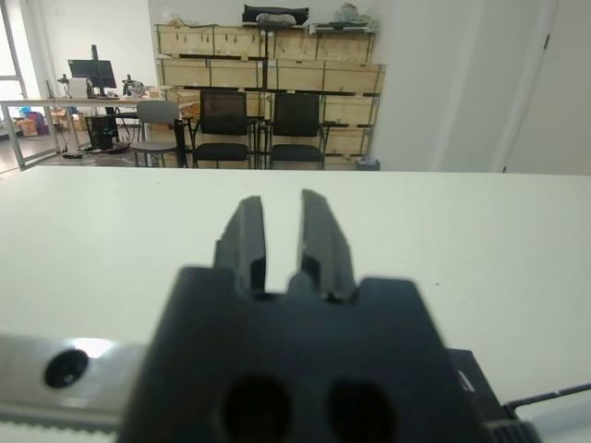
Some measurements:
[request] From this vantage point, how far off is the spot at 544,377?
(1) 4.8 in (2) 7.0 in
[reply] (2) 7.0 in
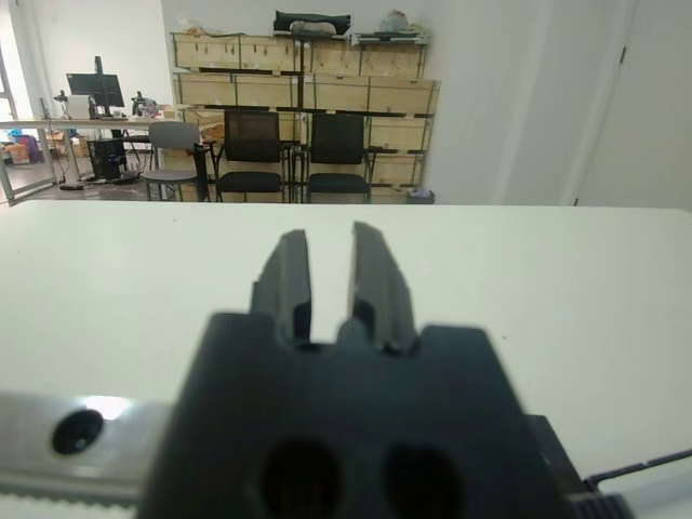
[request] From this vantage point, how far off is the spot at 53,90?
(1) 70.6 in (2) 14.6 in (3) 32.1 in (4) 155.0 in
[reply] (4) 155.0 in
